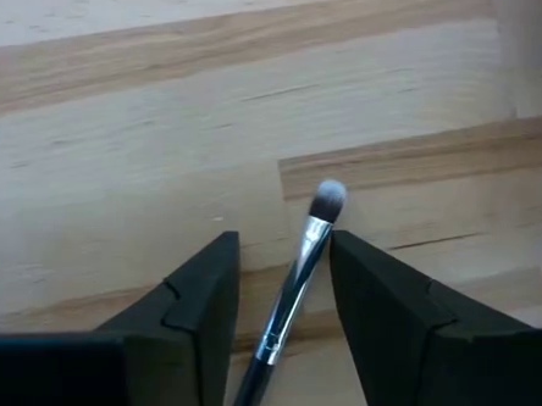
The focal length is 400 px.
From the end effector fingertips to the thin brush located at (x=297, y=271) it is 0.7 centimeters.
